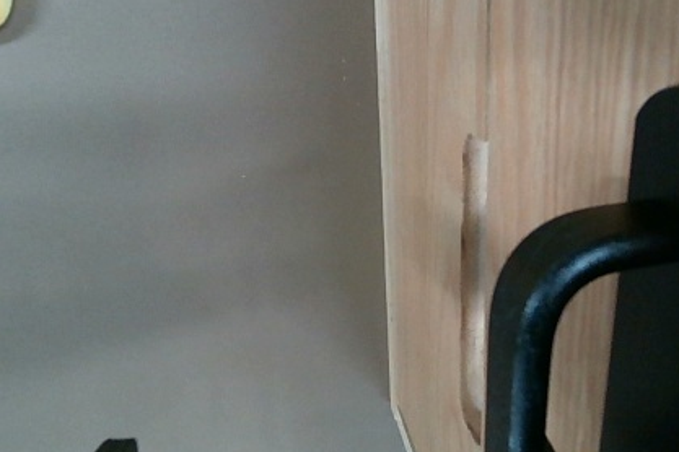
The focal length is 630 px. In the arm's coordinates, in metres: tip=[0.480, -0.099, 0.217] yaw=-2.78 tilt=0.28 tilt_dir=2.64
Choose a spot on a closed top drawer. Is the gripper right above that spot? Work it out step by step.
Closed top drawer: pixel (624, 10)
Going straight down, the gripper lands at: (274, 169)
Error right in the picture ≈ 0.061 m
Error up in the picture ≈ 0.100 m
Picture right, in the arm's axes = (cos(yaw), sin(yaw)) = (cos(-2.78), sin(-2.78)) = (-0.935, -0.354)
Picture up, in the arm's axes = (-sin(yaw), cos(yaw)) = (0.354, -0.935)
Move = error right * picture right + error up * picture up = 0.061 * (-0.935, -0.354) + 0.100 * (0.354, -0.935) = (-0.022, -0.115) m
Goal = tip + move = (0.480, -0.099) + (-0.022, -0.115) = (0.458, -0.214) m
Length of the move = sqrt((-0.022)^2 + (-0.115)^2) = 0.117 m
Lined up (within 0.02 m)? 0.117 >= 0.02, so no
